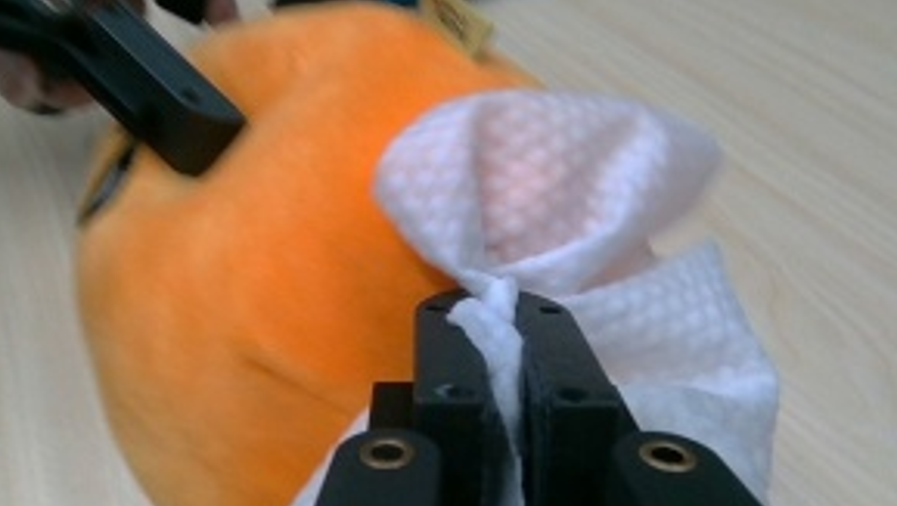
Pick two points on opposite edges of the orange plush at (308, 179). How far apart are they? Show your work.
Physical size ≈ 11.0 cm
Opposite edges: (147, 493), (396, 10)
Apparent size = √((396 − 147)² + (493 − 10)²) = 543 px
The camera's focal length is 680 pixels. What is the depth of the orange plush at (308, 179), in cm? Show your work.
Distance = focal length × physical size ÷ apparent size = 680 × 11.0 ÷ 543 = 13.8 cm
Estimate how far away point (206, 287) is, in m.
0.128
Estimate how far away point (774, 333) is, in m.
0.205
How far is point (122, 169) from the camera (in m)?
0.150
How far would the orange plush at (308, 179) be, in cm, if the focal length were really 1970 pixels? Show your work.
Distance = focal length × physical size ÷ apparent size = 1970 × 11.0 ÷ 543 = 39.9 cm
